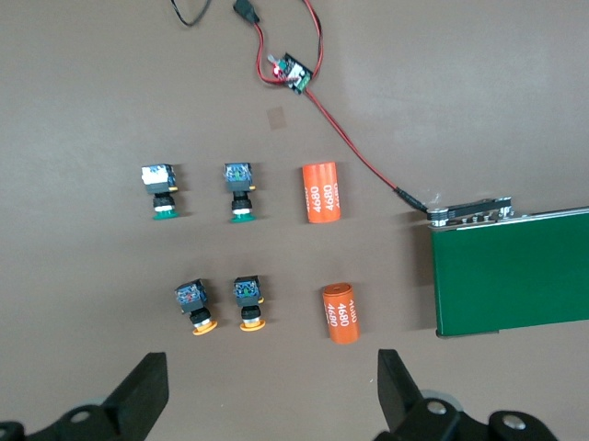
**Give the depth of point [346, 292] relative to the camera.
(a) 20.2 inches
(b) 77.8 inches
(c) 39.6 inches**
a

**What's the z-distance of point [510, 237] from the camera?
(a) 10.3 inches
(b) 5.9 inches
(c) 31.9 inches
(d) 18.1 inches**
d

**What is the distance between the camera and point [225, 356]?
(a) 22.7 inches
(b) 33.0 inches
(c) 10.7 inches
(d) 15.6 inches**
a

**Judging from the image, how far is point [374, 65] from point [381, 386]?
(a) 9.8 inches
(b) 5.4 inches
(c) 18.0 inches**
c

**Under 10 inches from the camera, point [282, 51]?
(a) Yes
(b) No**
b

